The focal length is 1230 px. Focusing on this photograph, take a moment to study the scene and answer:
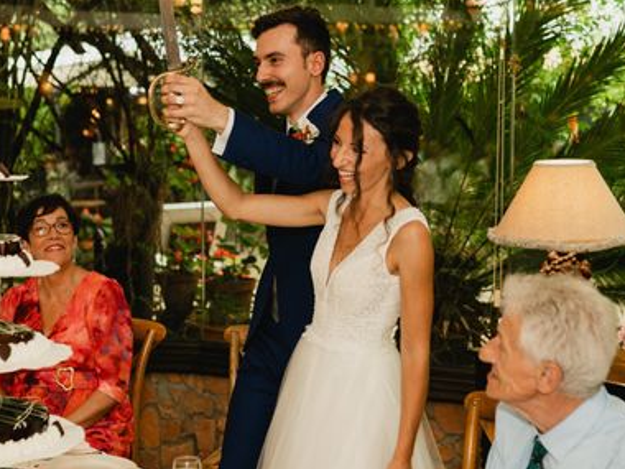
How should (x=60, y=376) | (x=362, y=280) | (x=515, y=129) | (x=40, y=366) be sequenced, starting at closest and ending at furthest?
(x=40, y=366)
(x=362, y=280)
(x=60, y=376)
(x=515, y=129)

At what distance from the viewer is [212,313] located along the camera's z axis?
5467mm

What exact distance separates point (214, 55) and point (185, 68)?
2471mm

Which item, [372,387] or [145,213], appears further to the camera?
[145,213]

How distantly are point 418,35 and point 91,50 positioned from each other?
1496 millimetres

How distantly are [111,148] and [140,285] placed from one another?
2.04 ft

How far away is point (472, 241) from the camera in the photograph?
4.84m

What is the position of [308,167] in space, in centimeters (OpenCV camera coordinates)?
(-1, -17, 304)

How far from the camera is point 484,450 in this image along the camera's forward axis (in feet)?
14.7

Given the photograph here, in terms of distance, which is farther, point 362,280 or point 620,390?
point 620,390

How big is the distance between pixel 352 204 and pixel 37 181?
2747 millimetres

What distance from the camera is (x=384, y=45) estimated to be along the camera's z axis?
16.3ft

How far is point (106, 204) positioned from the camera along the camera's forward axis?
5.46m

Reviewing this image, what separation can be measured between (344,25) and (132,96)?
1049 millimetres

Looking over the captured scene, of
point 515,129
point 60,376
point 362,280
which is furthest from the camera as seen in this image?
point 515,129

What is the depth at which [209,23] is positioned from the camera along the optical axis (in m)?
5.27

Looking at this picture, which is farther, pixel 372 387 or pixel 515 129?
pixel 515 129

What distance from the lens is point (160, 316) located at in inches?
216

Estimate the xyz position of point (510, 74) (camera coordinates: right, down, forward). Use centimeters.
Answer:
(76, -61, 474)

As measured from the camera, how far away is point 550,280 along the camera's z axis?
6.85 ft

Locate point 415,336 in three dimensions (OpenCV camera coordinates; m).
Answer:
(0.24, 0.24, 2.88)

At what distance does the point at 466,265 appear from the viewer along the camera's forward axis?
4.87 m

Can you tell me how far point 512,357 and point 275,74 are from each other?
1.34m
